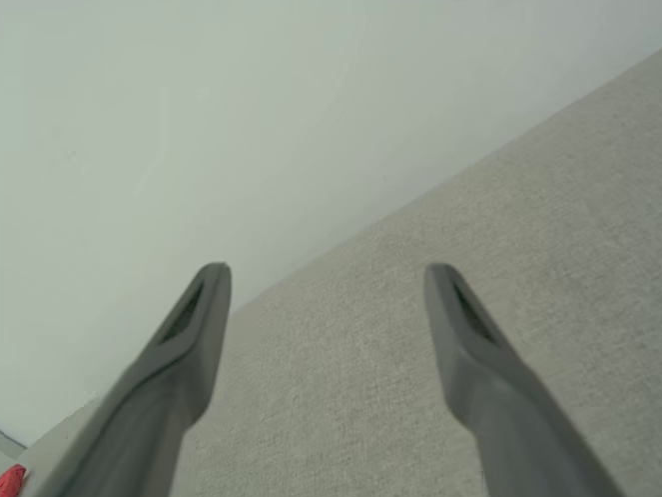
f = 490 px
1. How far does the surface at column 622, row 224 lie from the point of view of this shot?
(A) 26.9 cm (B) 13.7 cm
A
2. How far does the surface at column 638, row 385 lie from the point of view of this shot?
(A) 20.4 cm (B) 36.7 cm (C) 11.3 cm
A
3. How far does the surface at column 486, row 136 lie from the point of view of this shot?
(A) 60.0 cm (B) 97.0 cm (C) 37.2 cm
A
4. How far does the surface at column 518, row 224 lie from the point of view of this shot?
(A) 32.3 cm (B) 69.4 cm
A
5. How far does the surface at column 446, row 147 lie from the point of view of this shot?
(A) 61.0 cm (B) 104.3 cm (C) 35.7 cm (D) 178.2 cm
A
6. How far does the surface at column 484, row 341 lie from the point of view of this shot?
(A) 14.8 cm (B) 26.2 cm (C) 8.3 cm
C
